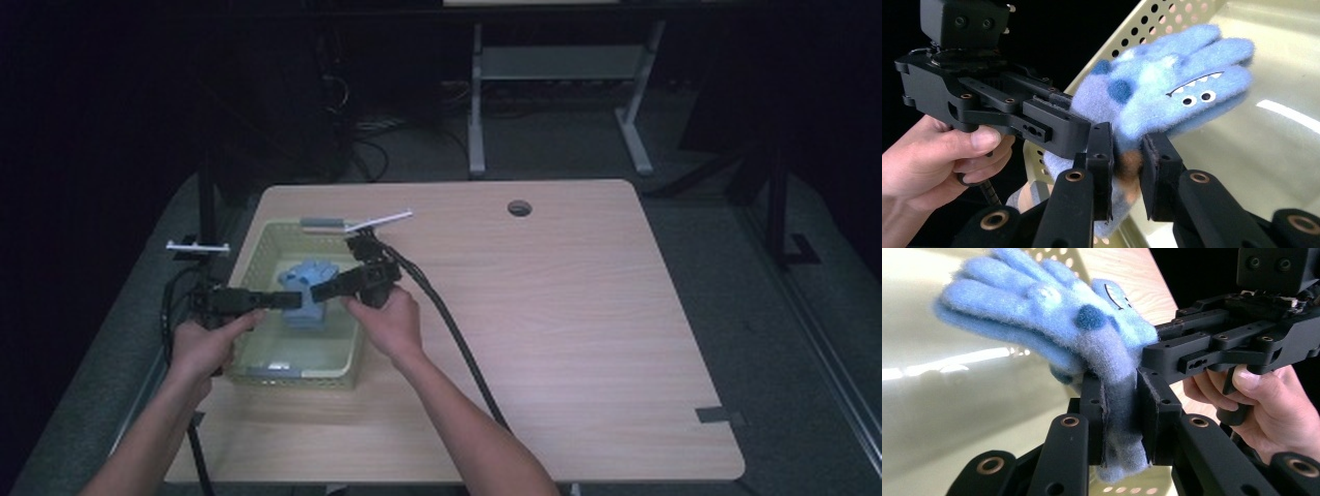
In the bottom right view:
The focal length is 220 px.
**Question:** For this image, determine the depth of the fuzzy blue glove at pixel (1053,314).
**Answer:** About 82 mm.

**Question:** Camera-to-point at (931,466) range?
**Answer:** It's 141 mm away.

**Question:** closest to cam between the point at (931,297) and the point at (942,448)?
**Answer:** The point at (942,448), by the look of it.

**Question:** the point at (1248,420) or the point at (898,375) nearer to camera
**Answer:** The point at (898,375) is closer to the camera.

**Question:** Camera distance of the point at (1305,315)?
**Answer:** I'd say 136 mm.

**Question:** How far does the point at (1023,389) lie from the point of view of this shot?
**Answer:** Approximately 204 mm.

**Question:** What's the distance between the fuzzy blue glove at pixel (1053,314) and the point at (931,466)?
**Answer:** About 135 mm apart.

